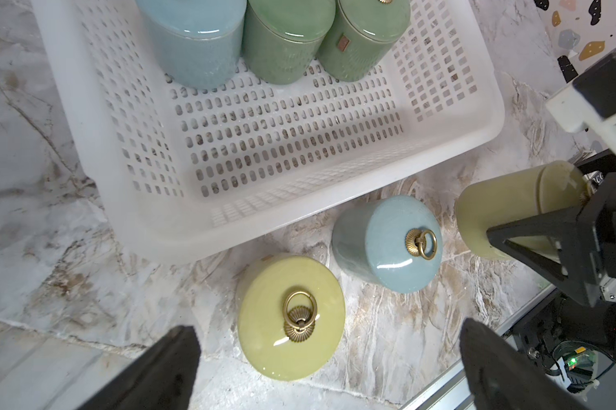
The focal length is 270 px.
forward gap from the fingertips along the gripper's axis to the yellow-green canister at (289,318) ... 6.2 cm
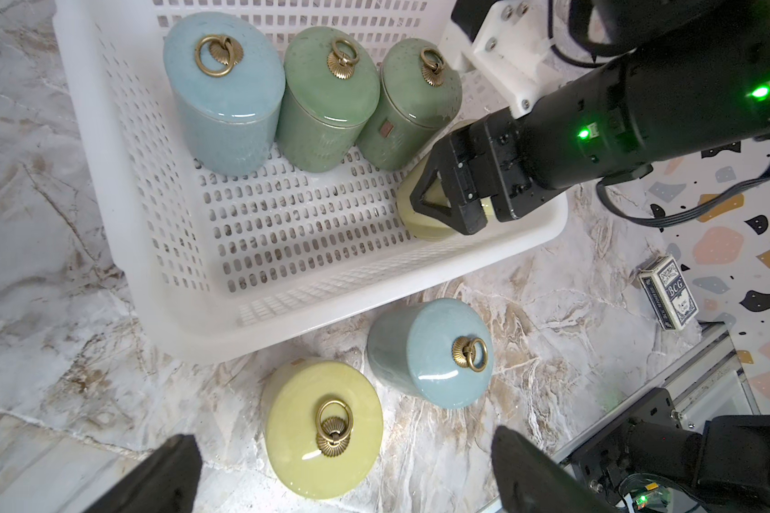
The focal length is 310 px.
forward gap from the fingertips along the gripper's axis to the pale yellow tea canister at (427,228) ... 22.9 cm
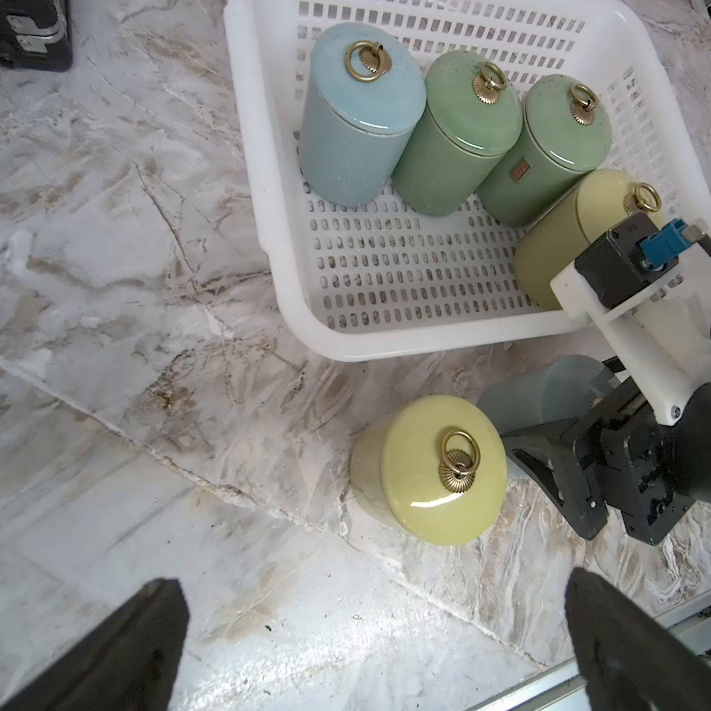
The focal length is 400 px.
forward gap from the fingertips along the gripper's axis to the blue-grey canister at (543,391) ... 16.1 cm
